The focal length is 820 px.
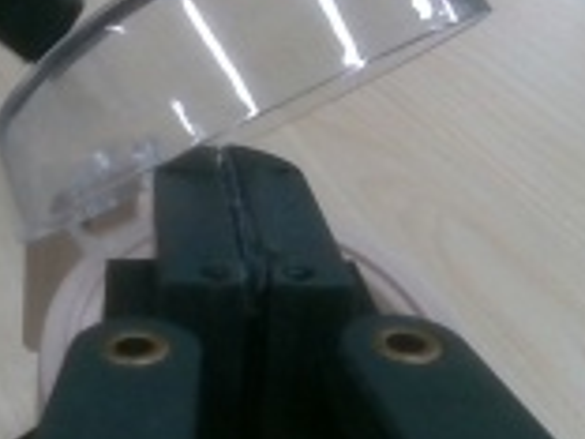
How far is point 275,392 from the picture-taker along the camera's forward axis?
0.260ft

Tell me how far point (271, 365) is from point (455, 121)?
1.087 feet

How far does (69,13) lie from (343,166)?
18.6cm

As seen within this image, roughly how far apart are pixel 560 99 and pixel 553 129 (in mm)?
30

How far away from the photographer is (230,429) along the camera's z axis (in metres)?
0.079

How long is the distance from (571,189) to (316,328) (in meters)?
0.315

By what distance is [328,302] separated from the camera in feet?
0.261

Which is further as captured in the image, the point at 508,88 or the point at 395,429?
the point at 508,88

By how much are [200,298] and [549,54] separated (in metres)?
0.421

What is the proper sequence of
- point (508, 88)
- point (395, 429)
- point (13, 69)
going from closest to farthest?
point (395, 429)
point (13, 69)
point (508, 88)

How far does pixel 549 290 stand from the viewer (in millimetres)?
322

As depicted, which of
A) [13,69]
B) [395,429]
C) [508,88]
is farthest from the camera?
[508,88]

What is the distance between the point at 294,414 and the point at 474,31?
0.414 metres

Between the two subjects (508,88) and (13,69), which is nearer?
(13,69)

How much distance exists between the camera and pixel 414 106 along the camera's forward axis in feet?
1.307

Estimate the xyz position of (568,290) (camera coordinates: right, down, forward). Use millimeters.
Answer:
(99, 25, 324)

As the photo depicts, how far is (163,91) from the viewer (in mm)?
120

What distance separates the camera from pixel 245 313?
0.080 m

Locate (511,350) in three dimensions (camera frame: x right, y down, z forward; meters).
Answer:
(0.072, 0.044, 0.297)

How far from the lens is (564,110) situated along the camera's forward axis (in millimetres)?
420

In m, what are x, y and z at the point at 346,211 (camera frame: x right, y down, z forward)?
(0.020, -0.003, 0.333)

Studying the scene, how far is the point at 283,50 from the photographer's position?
0.370 feet
